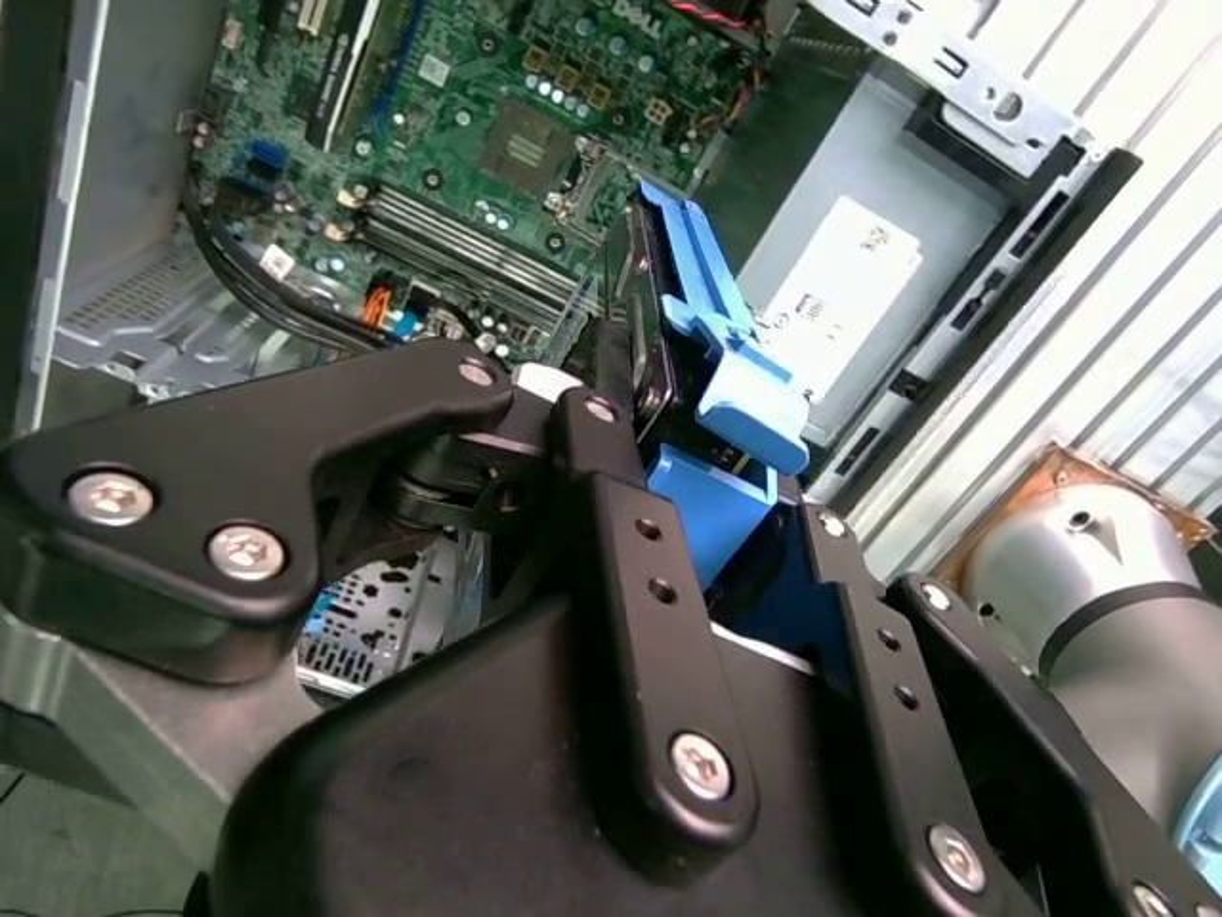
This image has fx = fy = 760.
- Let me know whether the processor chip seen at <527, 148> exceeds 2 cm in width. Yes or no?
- Yes
